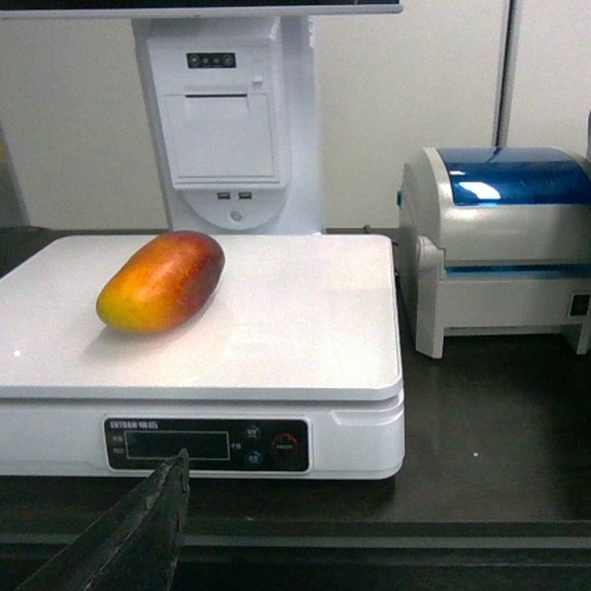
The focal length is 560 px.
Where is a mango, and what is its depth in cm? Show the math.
Location: (162, 282)
Endpoints: (133, 255), (193, 315)
Apparent span = sqrt((193 - 133)^2 + (315 - 255)^2) = 85 px
True span ≈ 5.8 cm
Depth = focal length * true span / apparent span = 560 * 5.8 / 85 = 38.2 cm
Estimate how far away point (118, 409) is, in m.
0.355
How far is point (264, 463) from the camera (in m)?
0.365
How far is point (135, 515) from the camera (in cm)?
8.4
